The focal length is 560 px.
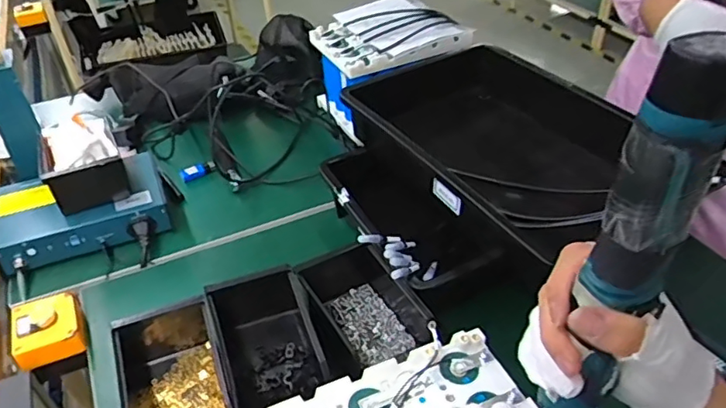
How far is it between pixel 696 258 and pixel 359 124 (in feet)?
1.608

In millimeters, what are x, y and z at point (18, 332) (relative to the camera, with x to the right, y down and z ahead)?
(-405, 151, 647)

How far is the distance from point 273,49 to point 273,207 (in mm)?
436

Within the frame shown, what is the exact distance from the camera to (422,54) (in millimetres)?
959

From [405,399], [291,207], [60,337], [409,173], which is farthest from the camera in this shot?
[291,207]

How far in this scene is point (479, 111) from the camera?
3.167 ft

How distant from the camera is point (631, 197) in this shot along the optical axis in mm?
271

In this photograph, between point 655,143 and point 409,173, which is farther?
point 409,173

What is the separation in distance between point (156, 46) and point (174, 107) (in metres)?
1.463

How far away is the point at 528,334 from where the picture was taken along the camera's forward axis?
14.72 inches

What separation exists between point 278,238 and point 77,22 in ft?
5.898

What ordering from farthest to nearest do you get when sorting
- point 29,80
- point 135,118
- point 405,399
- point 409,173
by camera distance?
point 29,80, point 135,118, point 409,173, point 405,399

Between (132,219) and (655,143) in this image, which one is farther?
(132,219)

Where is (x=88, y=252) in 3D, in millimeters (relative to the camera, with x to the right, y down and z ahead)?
(-388, 68, 781)

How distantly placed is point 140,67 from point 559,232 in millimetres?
830

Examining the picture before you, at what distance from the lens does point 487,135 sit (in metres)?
0.963

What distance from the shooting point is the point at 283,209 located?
2.815 feet

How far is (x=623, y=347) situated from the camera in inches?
11.74

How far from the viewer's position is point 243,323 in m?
0.700

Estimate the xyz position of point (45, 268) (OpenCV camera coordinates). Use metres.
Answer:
(-0.440, 0.089, 0.765)

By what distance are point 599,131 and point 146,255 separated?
68.1 cm

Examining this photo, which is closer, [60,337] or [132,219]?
[60,337]

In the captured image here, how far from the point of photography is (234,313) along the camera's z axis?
70.8 cm
